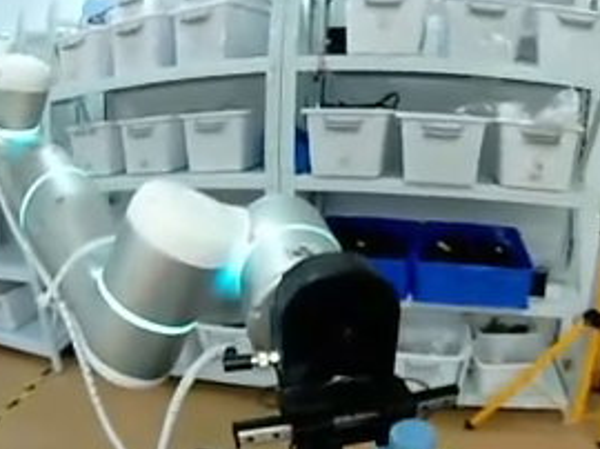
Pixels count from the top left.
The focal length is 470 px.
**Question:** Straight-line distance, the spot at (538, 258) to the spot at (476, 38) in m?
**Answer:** 1.09 meters

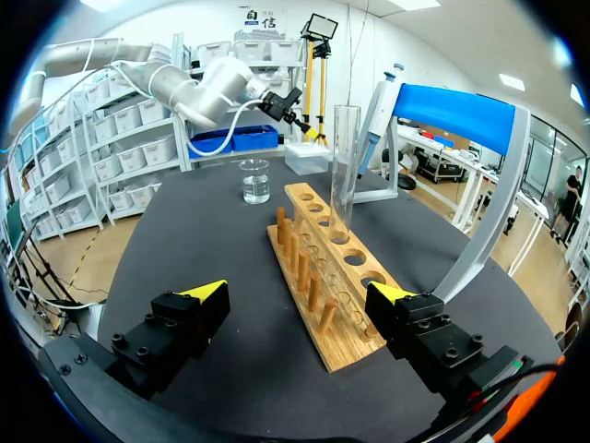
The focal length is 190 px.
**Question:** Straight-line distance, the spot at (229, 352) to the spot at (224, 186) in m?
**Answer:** 0.42 meters

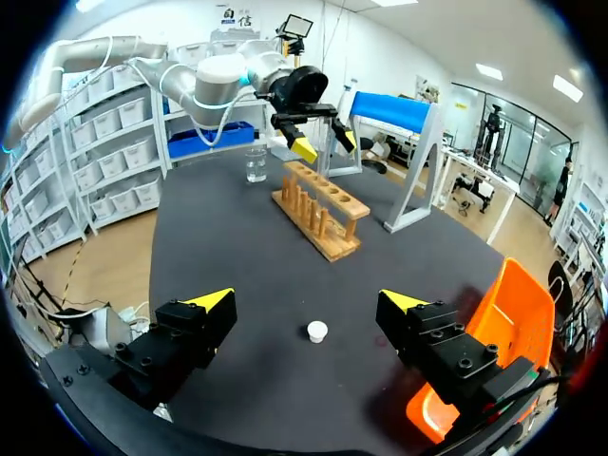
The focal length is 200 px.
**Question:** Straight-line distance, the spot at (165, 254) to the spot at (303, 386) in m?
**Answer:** 0.32 meters

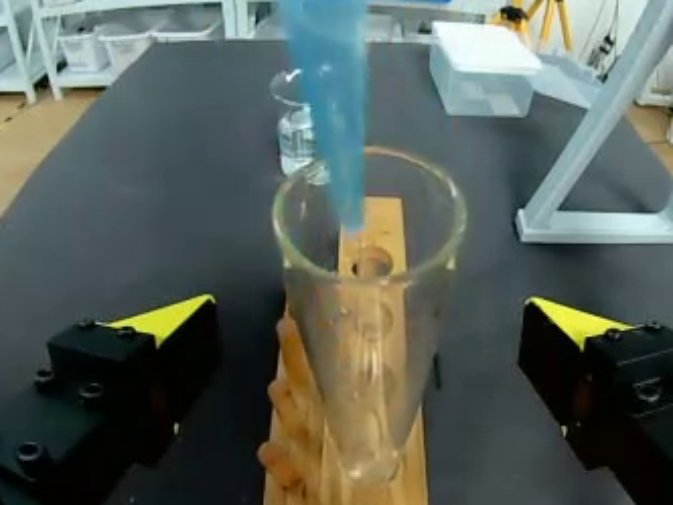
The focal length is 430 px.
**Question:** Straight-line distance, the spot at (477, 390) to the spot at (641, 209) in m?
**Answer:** 0.25 meters

